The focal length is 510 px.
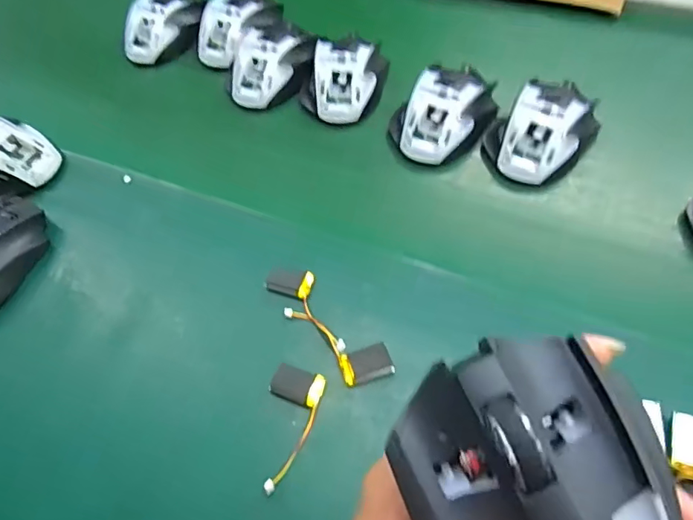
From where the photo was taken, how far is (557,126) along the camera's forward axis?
406mm

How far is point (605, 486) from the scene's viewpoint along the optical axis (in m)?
0.122

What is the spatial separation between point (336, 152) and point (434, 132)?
3.40 inches

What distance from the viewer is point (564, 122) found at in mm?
406

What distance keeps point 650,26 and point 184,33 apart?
49.7 cm

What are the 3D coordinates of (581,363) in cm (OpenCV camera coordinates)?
(6.0, 2.6, 13.2)

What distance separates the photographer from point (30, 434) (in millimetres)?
318

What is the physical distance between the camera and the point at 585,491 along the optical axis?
120 mm

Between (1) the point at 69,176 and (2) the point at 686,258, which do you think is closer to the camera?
(2) the point at 686,258

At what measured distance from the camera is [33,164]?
434mm

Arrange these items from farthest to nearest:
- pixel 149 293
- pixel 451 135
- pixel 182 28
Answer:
pixel 182 28 > pixel 451 135 > pixel 149 293

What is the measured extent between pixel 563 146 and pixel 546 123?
0.023m

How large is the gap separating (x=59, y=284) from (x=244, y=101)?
9.24 inches

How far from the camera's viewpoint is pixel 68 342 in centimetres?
35.5

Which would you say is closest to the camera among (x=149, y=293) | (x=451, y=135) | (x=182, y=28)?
(x=149, y=293)

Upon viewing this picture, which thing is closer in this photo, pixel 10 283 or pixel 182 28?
pixel 10 283

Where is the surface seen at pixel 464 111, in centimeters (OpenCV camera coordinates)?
(9.7, -12.3, 42.4)

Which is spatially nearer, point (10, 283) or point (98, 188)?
point (10, 283)

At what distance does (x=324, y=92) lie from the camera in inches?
18.16

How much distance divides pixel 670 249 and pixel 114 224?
428mm

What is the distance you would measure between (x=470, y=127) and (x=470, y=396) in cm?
34.4

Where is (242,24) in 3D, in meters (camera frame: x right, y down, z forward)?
(-0.107, -0.243, 0.521)

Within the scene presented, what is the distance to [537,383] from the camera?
12.9 centimetres
